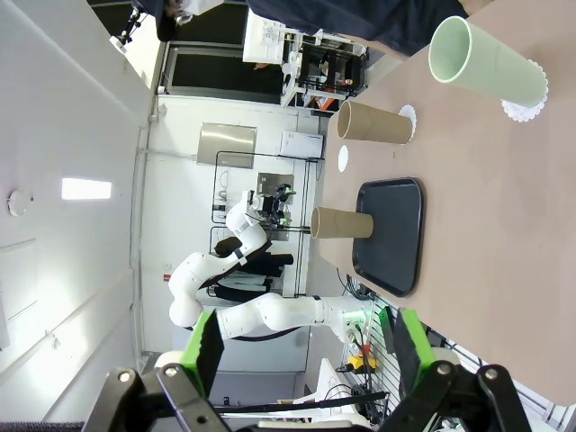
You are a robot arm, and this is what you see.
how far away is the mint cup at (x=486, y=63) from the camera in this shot Roughly 0.9 ft
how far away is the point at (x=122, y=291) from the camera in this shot Roughly 12.9 ft
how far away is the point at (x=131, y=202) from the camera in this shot Roughly 13.8 ft
